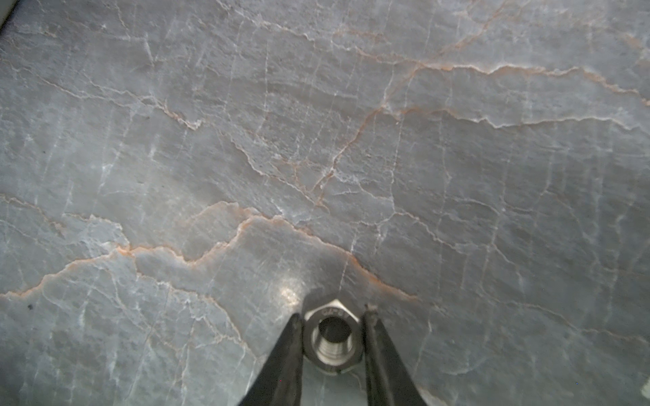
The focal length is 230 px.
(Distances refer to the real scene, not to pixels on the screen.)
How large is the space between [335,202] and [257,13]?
0.300 feet

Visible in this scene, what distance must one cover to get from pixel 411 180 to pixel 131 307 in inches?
5.56

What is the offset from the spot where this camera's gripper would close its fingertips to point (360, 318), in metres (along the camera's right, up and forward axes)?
(0.012, 0.003, 0.001)

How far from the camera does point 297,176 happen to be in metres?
0.10

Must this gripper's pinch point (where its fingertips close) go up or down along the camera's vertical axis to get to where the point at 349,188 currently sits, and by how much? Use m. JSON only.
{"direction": "up", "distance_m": 0.054}

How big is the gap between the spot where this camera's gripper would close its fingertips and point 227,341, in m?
0.05

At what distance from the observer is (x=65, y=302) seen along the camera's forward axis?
0.374 feet

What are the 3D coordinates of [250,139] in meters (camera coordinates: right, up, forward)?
(-0.037, 0.025, 0.106)

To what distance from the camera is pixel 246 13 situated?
10.9 centimetres

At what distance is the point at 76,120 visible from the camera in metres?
0.12

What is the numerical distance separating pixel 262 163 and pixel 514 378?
13.1cm

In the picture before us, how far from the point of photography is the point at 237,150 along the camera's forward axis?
10.6 cm

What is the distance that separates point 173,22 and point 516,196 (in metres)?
0.17

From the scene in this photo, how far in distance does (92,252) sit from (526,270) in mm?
197

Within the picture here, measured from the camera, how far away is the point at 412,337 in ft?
0.31

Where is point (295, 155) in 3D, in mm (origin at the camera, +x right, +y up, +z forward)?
(-15, 18, 103)

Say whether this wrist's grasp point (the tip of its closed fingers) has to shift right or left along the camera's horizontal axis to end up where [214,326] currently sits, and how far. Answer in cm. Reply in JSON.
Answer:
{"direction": "left", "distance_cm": 5.3}

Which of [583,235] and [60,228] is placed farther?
[60,228]

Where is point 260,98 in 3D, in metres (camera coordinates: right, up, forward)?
(-0.032, 0.043, 0.106)

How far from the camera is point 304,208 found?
0.333 feet

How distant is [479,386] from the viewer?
90mm

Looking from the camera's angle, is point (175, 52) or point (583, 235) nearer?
point (583, 235)

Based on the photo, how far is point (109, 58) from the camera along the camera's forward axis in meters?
0.12

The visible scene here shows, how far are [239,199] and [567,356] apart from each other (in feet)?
0.47

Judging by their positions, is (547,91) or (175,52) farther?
(175,52)
